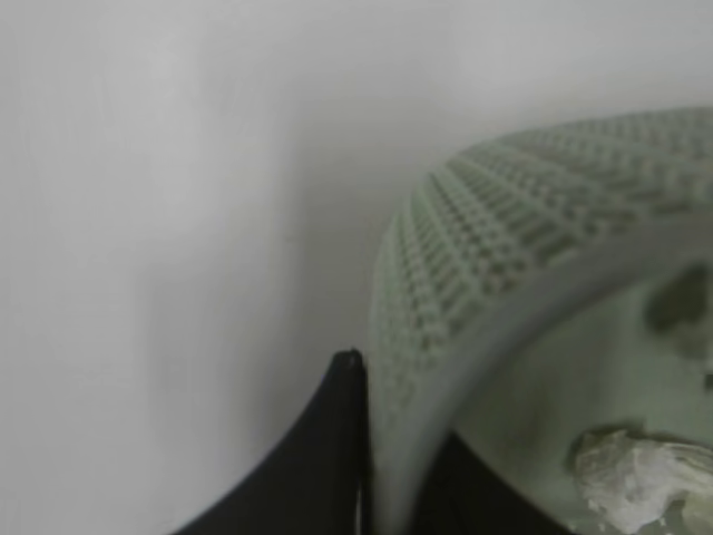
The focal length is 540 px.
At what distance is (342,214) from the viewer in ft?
0.554

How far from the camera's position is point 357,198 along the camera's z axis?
16.8 cm

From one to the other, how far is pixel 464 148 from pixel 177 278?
97 mm

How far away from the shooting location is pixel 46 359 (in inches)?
6.89

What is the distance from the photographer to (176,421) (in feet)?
0.601

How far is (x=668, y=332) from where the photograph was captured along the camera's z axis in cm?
15.2

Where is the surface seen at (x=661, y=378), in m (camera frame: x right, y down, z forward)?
(0.086, 0.036, 0.157)

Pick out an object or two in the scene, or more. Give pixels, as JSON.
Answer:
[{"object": "basket wall", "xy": [490, 256]}]

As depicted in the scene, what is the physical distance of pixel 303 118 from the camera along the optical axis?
0.528ft

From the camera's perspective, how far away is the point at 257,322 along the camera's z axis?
17.6 centimetres

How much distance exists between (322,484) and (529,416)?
10.3 centimetres

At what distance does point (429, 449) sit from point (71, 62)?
0.468ft

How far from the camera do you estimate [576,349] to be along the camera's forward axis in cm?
15.2

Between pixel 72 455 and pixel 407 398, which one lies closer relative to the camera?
pixel 407 398

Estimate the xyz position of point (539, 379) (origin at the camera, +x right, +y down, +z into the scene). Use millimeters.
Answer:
(50, 36, 154)

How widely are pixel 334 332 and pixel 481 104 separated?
0.084 metres
